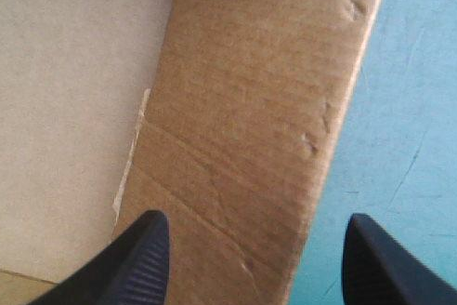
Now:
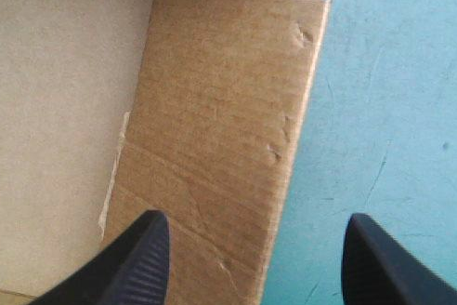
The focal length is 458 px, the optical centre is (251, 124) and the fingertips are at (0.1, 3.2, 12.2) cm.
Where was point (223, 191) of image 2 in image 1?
[249, 184]
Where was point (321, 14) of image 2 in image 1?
out of view
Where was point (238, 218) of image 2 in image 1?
[264, 216]
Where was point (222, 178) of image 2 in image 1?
[248, 168]
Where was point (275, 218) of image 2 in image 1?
[307, 218]
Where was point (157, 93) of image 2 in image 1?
[180, 69]
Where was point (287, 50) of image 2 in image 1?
[333, 24]
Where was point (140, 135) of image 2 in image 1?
[160, 114]
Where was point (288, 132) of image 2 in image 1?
[328, 121]
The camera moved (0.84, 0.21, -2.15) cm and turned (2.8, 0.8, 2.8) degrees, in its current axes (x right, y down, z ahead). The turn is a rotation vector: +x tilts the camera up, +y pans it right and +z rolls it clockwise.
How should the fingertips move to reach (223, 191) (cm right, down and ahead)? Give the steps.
Match in image 1: (249, 184)
Lens distortion: small
Corrected for the turn = (249, 184) rotated by (-2.8, -0.8, -2.8) degrees = (246, 207)
Disparity in x = 246 - 223 = 23 px
Pixels from centre = 246 - 251 = -5 px
Depth = (focal length · move right - pixels from centre · move ahead) / disparity = (458 · 0.84 - (-5) · (-2.15)) / 23 = (384.72 - 10.75) / 23 = 373.97 / 23 = 16.3 cm
Right of the camera = (x - centre x) · depth / focal length = (223 - 251) · 16.3 / 458 = -1.0 cm
Down from the camera = (y - centre y) · depth / focal length = (191 - 124) · 16.3 / 458 = 2.4 cm
From the fingertips = (right, down, depth) - fingertips = (-1.0, 2.4, 16.3) - (0.1, 3.2, 12.2) = (-1.1, -0.8, 4.1) cm
Between the fingers? no
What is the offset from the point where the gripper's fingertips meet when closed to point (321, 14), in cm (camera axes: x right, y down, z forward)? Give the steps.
Match in image 1: out of view, so can't triangulate
Estimated depth ≈ 15.2 cm
Right of the camera = (x - centre x) · depth / focal length = (321 - 251) · 15.2 / 458 = 2.3 cm
Down from the camera = (y - centre y) · depth / focal length = (14 - 124) · 15.2 / 458 = -3.7 cm
From the fingertips = (right, down, depth) - fingertips = (2.3, -3.7, 15.2) - (0.1, 3.2, 12.2) = (2.2, -6.9, 3.0) cm
Between the fingers? no
